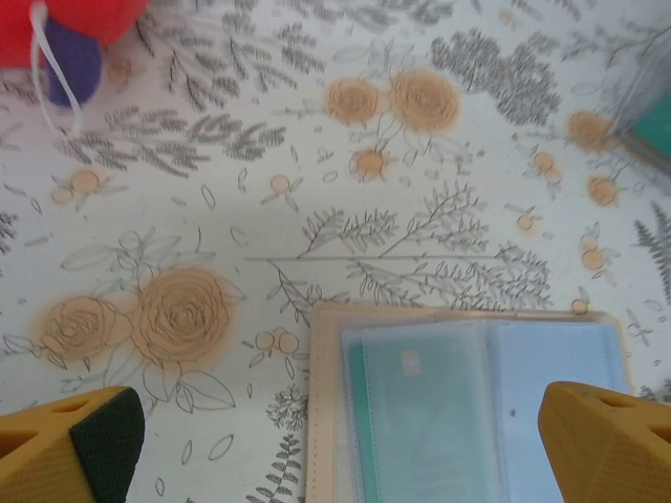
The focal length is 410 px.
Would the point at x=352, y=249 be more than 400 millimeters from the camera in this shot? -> Nope
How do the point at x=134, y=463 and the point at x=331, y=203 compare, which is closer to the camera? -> point at x=134, y=463
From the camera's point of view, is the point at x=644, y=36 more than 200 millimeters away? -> Yep
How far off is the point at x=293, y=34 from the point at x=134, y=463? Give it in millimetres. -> 222
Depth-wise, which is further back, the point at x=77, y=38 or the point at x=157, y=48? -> point at x=157, y=48
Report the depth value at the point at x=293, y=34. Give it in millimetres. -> 232
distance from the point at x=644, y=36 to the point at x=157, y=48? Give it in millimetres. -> 315
